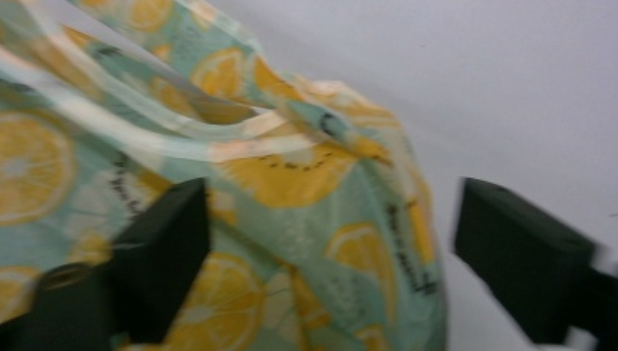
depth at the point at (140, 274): 2.4 in.
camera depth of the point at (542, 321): 2.6 in.
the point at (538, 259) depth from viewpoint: 2.6 in.
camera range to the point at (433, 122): 8.1 in.
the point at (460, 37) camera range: 8.8 in.
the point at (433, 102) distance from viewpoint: 8.3 in.
